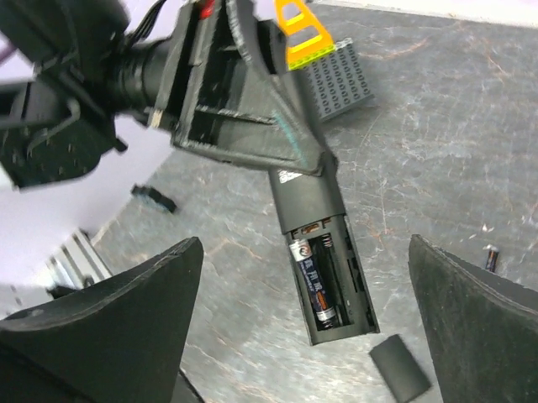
(1) What's the camera depth reading for the remote control at column 324, row 261?
a) 7.4 inches b) 3.9 inches c) 14.2 inches d) 27.2 inches
Solution: a
(2) distance left right from fingers to the remote control at column 324, row 261 in inches?
Solution: Right 0.4 inches
